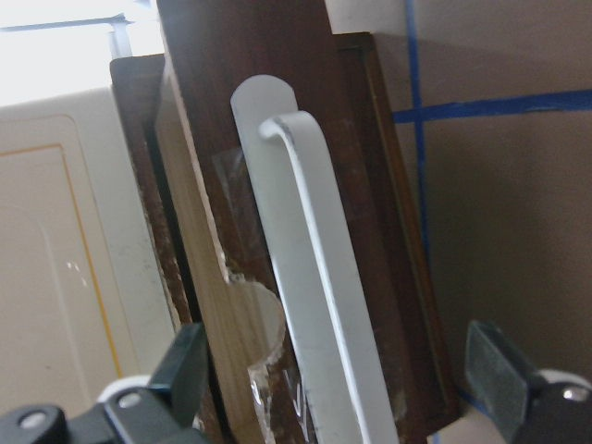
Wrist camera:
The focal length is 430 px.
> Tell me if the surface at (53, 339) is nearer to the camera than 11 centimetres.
No.
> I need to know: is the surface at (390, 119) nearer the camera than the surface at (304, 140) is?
No.
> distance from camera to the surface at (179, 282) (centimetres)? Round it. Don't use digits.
Thirty centimetres.
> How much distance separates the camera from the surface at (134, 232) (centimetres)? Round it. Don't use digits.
Thirty centimetres.
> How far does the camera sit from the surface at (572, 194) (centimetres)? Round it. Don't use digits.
Twenty-three centimetres.
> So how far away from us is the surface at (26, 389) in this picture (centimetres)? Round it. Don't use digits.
Twenty-six centimetres.
